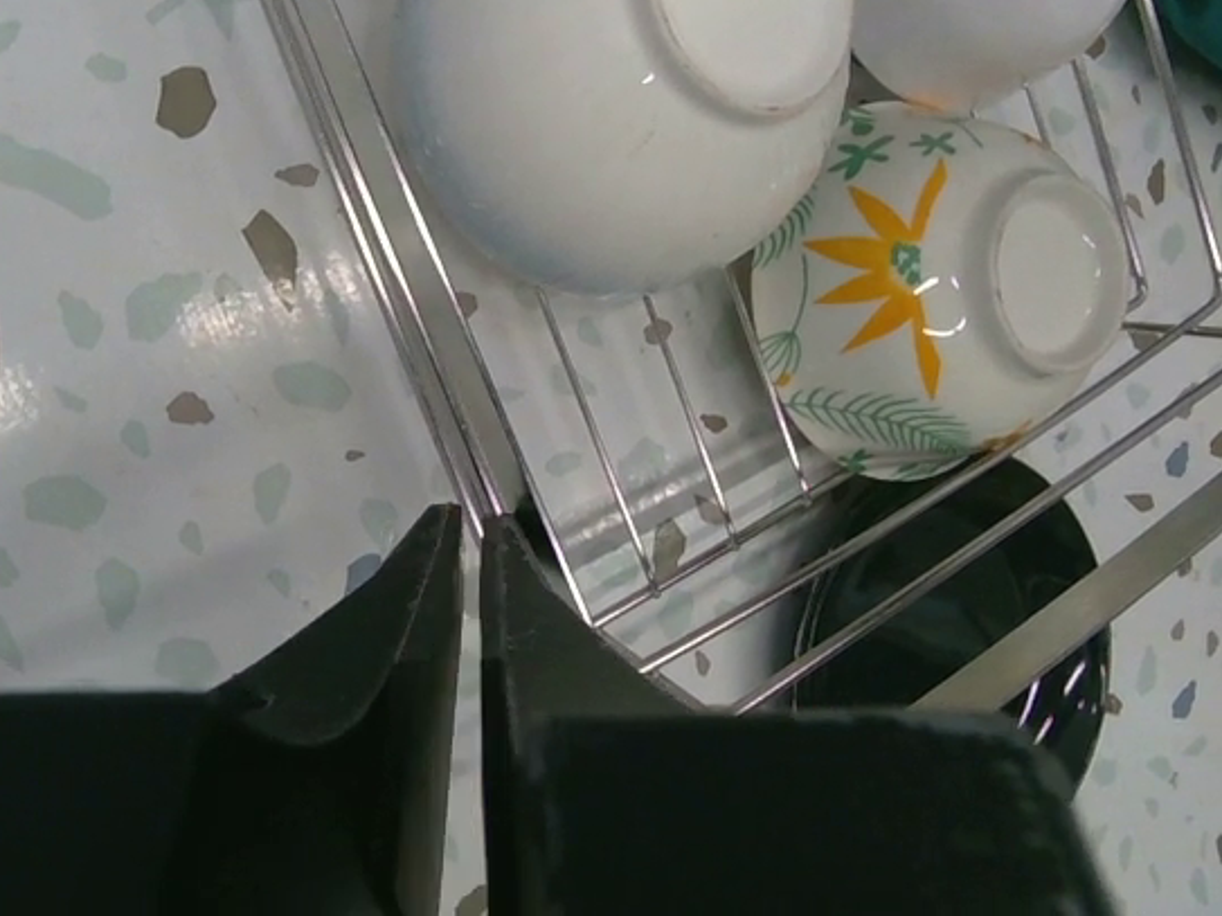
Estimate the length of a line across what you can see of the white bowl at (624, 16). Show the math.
Real size ≈ 10.1 cm
Opposite edges: (394, 65), (847, 65)
Size in pixels = 847 − 394 = 453 px
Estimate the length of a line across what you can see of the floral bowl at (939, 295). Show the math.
Real size ≈ 10.4 cm
Opposite edges: (827, 454), (1037, 142)
Size in pixels = √((1037 − 827)² + (454 − 142)²) = 376 px
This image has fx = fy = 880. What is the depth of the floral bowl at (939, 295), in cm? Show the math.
Distance from the camera = focal length × real size ÷ size in pixels = 880 × 10.4 ÷ 376 = 24.3 cm
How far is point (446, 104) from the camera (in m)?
0.19
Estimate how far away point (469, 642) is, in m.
0.09
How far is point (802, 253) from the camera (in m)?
0.24
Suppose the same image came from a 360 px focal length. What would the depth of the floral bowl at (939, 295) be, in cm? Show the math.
Distance from the camera = focal length × real size ÷ size in pixels = 360 × 10.4 ÷ 376 = 10.0 cm
